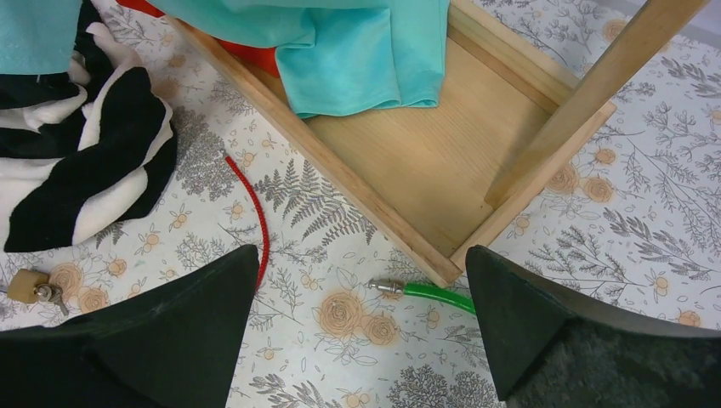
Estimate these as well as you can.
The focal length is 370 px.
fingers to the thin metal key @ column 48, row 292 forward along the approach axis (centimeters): 9
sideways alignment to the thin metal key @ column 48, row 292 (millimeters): left: 316
